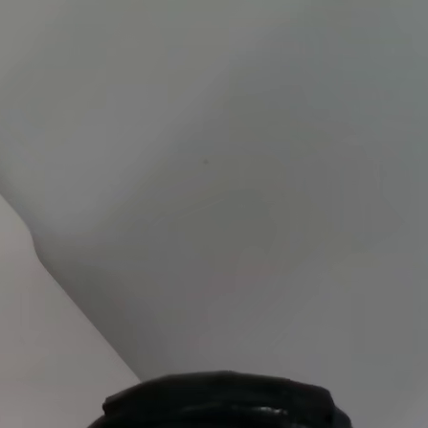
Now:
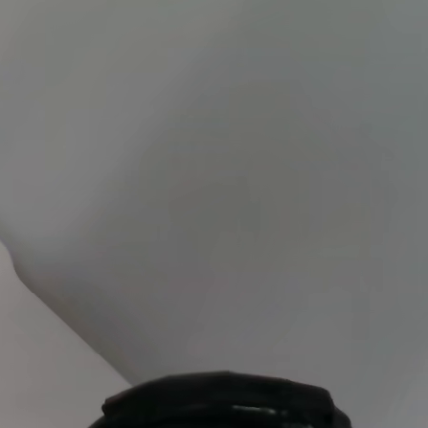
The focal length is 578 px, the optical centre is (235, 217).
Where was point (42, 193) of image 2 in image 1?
[69, 178]
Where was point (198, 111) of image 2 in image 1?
[236, 116]
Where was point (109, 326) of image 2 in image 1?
[121, 316]
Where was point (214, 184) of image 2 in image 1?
[243, 189]
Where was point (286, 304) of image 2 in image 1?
[301, 316]
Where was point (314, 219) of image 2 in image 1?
[339, 235]
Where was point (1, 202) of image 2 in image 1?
[27, 182]
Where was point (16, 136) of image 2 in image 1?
[50, 119]
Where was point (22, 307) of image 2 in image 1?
[39, 288]
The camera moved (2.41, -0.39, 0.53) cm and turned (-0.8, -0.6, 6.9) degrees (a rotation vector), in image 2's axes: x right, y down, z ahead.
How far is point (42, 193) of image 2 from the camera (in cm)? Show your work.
Match in image 1: (69, 178)
Lens distortion: small
With the camera's turn undone = (69, 178) rotated by (0.8, 0.6, -6.9) degrees = (71, 190)
Shift in x = 71 − 42 = 29 px
Pixels from centre = 71 − 235 = -164 px
Depth = (focal length × move right − pixels from centre × move ahead) / shift = (578 × 2.41 − (-164) × 0.53) / 29 = (1392.98 − (-86.92)) / 29 = 1479.9 / 29 = 51.0 cm
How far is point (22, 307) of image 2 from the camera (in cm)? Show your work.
Match in image 1: (39, 288)
Lens distortion: small
With the camera's turn undone = (39, 288) rotated by (0.8, 0.6, -6.9) degrees = (55, 302)
Shift in x = 55 − 22 = 33 px
Pixels from centre = 55 − 235 = -180 px
Depth = (focal length × move right − pixels from centre × move ahead) / shift = (578 × 2.41 − (-180) × 0.53) / 33 = (1392.98 − (-95.4)) / 33 = 1488.38 / 33 = 45.1 cm
